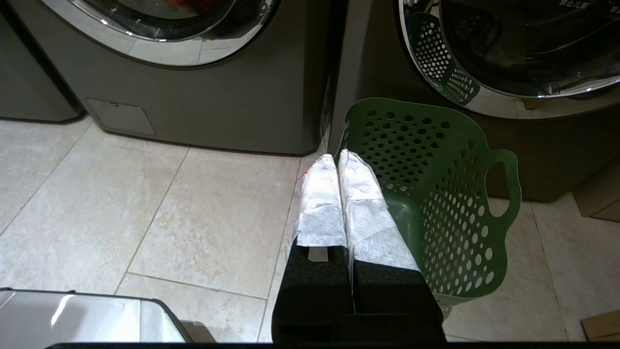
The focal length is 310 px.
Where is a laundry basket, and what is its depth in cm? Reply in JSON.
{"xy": [418, 142], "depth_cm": 70.6}
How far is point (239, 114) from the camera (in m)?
0.80
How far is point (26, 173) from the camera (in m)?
0.85
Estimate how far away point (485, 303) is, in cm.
70.8
